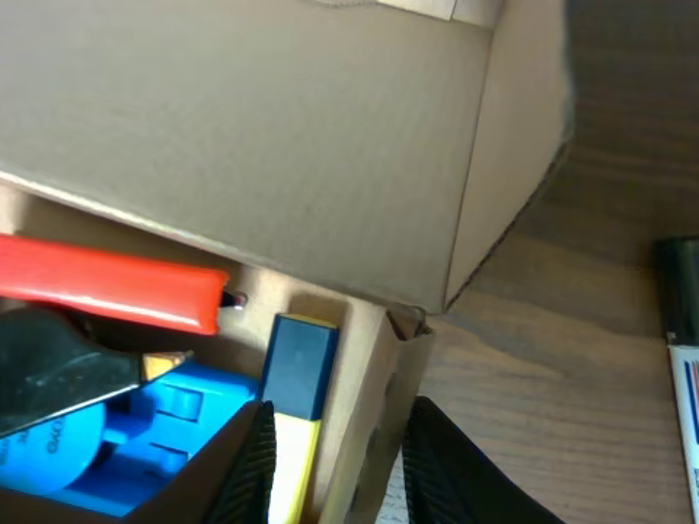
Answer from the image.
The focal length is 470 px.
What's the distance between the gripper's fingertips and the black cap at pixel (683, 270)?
The fingertips are 5.7 in from the black cap at pixel (683, 270).
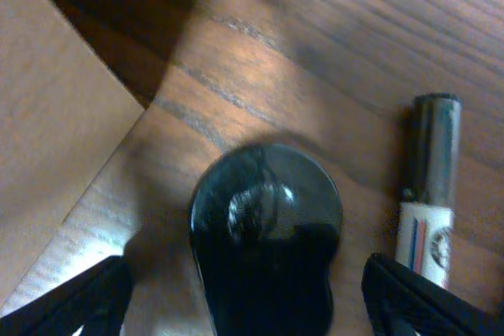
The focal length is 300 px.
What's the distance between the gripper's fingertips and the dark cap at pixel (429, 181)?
The fingertips are 2.7 in from the dark cap at pixel (429, 181).
